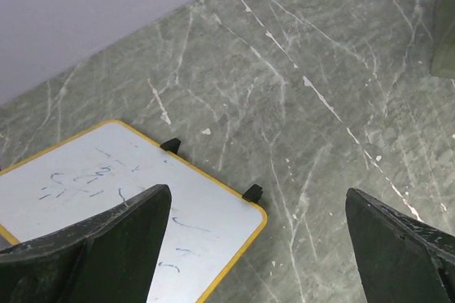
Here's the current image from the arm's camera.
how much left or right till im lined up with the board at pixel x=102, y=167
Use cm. left 21.3 cm
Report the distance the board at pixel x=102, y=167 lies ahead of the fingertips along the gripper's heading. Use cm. around 17.4 cm
